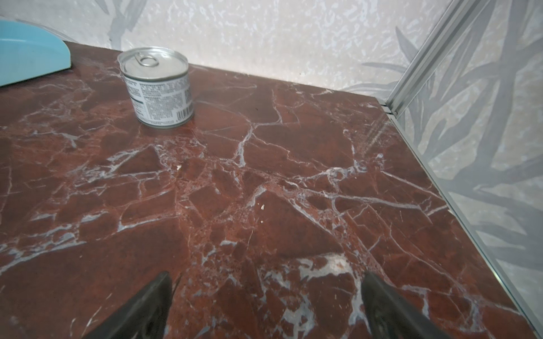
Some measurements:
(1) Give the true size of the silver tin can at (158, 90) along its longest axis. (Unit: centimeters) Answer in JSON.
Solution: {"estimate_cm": 10}
